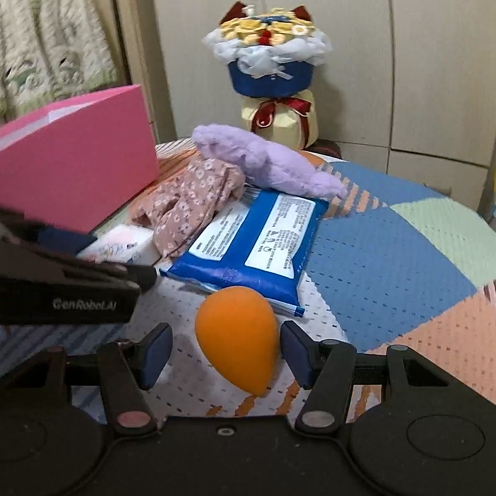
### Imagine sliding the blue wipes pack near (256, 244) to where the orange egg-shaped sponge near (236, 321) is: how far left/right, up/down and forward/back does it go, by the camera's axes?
Left by 0.6 inches; down by 1.4 inches; back by 2.7 inches

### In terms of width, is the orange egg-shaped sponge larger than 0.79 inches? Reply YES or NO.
YES

